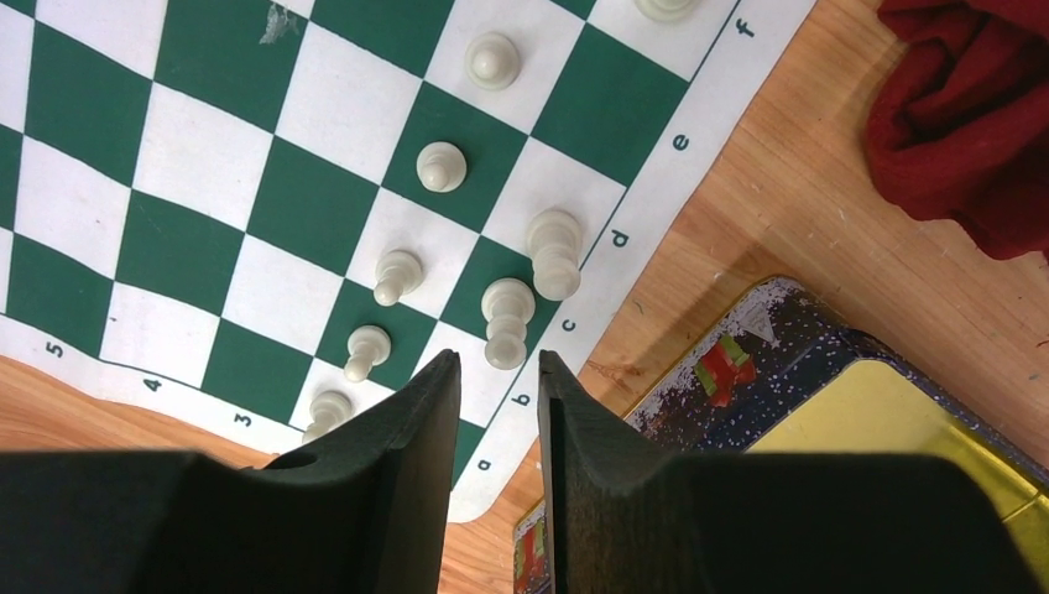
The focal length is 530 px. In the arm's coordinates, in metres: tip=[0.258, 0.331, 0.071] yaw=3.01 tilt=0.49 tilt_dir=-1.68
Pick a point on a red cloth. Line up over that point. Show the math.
Red cloth: at (959, 111)
Where the gripper would land: (503, 313)
Offset right in the picture ≈ 0.124 m
Offset up in the picture ≈ 0.067 m
Picture right, in the arm's axes = (cos(yaw), sin(yaw)) = (cos(3.01), sin(3.01)) = (-0.991, 0.131)
Picture up, in the arm's axes = (-sin(yaw), cos(yaw)) = (-0.131, -0.991)
Move = offset right * picture right + offset up * picture up = 0.124 * (-0.991, 0.131) + 0.067 * (-0.131, -0.991) = (-0.132, -0.050) m
Goal = tip + move = (0.258, 0.331) + (-0.132, -0.050) = (0.126, 0.281) m
Distance to move = sqrt((-0.132)^2 + (-0.050)^2) = 0.141 m
Lined up already (within 0.02 m)? 0.141 >= 0.02, so no
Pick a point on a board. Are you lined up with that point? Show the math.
Board: at (220, 126)
Where the gripper would land: (503, 313)
Offset right in the picture ≈ -0.091 m
Offset up in the picture ≈ 0.060 m
Picture right, in the arm's axes = (cos(yaw), sin(yaw)) = (cos(3.01), sin(3.01)) = (-0.991, 0.131)
Picture up, in the arm's axes = (-sin(yaw), cos(yaw)) = (-0.131, -0.991)
Move = offset right * picture right + offset up * picture up = -0.091 * (-0.991, 0.131) + 0.060 * (-0.131, -0.991) = (0.082, -0.071) m
Goal = tip + move = (0.258, 0.331) + (0.082, -0.071) = (0.340, 0.260) m
Distance to move = sqrt(0.082^2 + (-0.071)^2) = 0.108 m
Lined up (within 0.02 m)? 0.108 >= 0.02, so no
